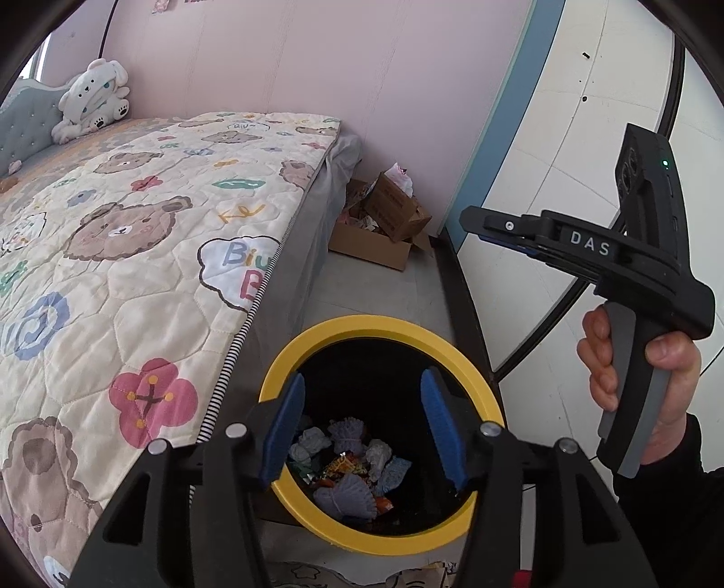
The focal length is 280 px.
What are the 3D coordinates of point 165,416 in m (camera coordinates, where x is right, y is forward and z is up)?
(-0.158, 0.169, -0.087)

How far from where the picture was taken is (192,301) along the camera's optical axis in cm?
25.8

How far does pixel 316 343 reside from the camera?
30.3 centimetres

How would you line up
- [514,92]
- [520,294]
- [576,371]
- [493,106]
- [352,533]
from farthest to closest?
[493,106] > [514,92] > [520,294] > [576,371] > [352,533]

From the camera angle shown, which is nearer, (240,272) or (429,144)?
(240,272)

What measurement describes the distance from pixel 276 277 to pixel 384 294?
3.141 ft

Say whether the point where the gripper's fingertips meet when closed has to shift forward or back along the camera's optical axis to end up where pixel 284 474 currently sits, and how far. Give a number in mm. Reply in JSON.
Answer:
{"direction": "forward", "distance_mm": 61}

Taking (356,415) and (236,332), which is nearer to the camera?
(236,332)

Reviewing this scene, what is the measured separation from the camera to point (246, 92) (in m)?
1.171

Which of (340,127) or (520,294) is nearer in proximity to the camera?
(520,294)

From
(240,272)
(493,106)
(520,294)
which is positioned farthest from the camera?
(493,106)

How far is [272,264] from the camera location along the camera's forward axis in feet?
1.150

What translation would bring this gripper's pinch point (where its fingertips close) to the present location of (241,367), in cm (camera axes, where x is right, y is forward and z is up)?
(-11.8, 12.1, -2.4)

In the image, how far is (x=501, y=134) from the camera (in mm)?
1038

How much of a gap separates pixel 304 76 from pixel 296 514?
1.747 metres

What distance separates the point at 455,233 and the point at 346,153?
0.763 metres

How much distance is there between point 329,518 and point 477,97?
5.727 feet

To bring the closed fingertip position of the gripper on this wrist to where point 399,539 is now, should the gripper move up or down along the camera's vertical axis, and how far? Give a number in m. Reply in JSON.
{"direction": "down", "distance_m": 0.160}

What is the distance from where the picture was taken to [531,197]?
2.605 ft

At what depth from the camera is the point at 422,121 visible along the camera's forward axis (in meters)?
1.255

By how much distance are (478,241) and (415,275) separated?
1.381ft

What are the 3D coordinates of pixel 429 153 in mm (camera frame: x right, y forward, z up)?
(382, 1375, 881)

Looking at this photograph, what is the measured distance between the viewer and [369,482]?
365mm

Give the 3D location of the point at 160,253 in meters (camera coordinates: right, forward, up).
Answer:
(-0.262, 0.286, 0.071)

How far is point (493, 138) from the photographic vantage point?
111.9 cm

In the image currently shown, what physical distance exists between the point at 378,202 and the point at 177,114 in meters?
1.528

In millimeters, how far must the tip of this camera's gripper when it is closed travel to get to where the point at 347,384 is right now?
283
